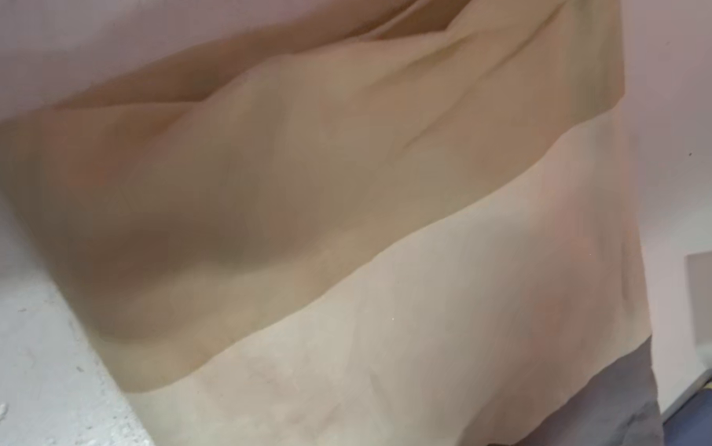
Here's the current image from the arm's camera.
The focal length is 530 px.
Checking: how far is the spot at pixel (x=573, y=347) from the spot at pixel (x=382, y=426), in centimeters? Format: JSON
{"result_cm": 9.9}
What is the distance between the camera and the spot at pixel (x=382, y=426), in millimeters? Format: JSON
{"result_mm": 185}
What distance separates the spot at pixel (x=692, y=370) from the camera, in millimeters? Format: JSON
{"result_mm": 336}
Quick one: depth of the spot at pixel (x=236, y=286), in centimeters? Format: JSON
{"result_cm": 14.6}
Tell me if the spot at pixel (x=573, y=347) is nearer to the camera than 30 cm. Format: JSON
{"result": true}
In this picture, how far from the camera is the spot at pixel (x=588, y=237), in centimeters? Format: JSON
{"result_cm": 22.0}
